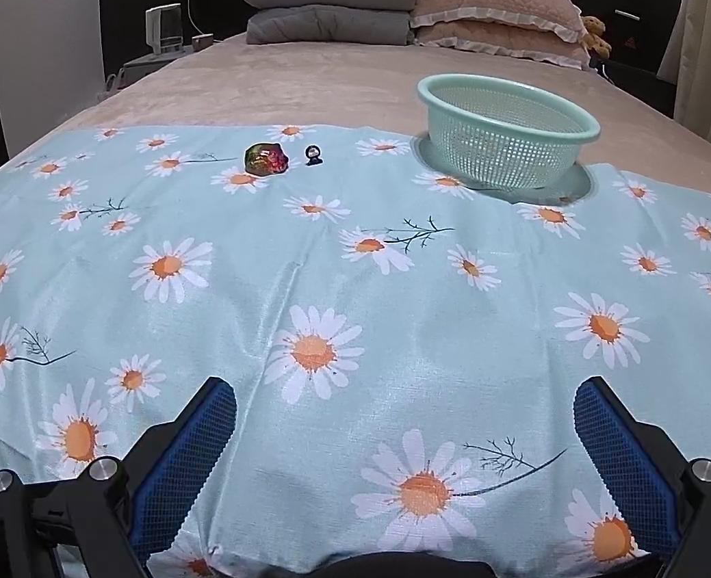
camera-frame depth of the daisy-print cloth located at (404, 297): 26.3 cm.
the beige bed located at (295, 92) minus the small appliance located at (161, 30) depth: -77.5 cm.
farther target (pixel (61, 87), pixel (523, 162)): Pixel (61, 87).
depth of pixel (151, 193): 37.3 cm.
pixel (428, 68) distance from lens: 91.3 cm.
